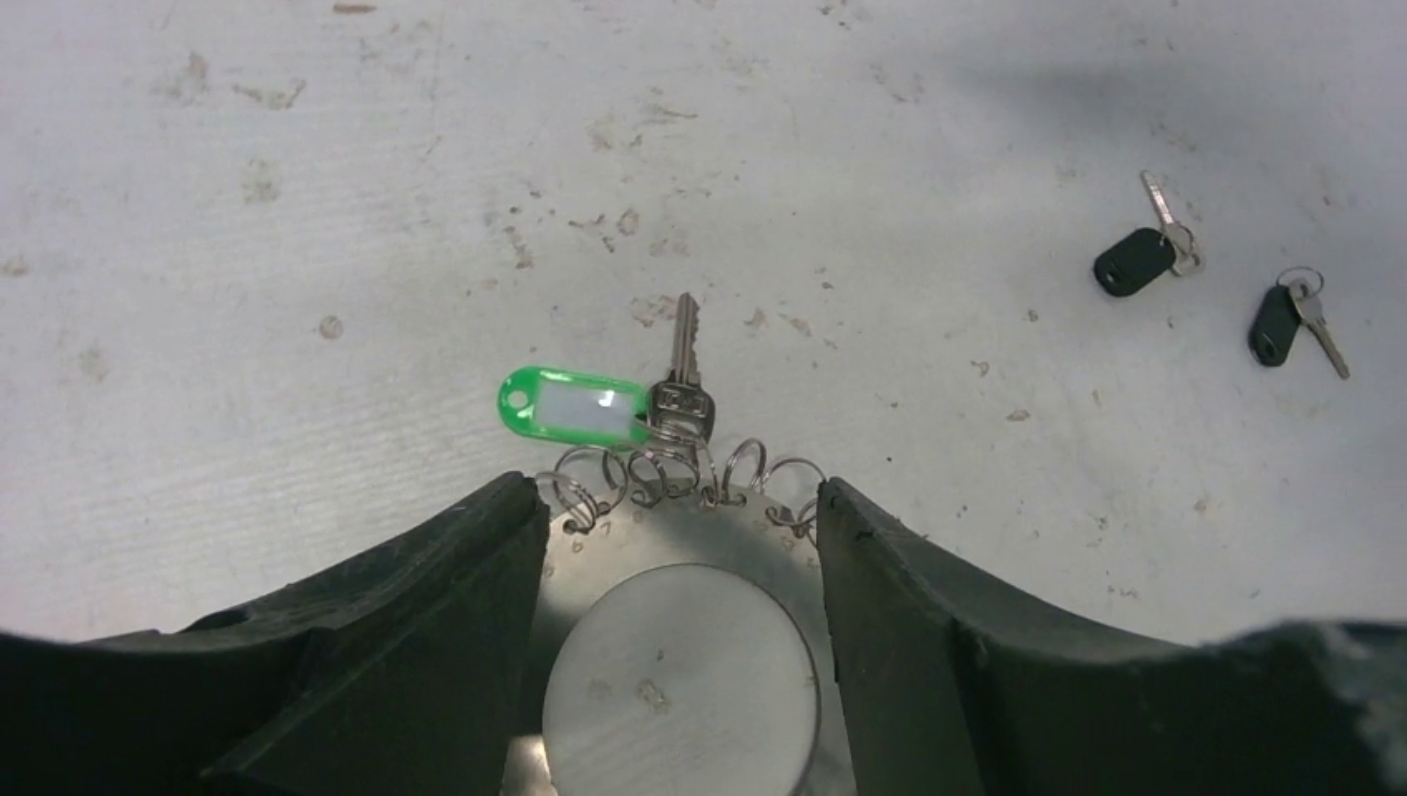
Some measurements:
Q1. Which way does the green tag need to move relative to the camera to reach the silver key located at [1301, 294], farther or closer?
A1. farther

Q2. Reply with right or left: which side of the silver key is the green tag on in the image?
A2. left

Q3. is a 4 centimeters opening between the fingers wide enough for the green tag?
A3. Yes.

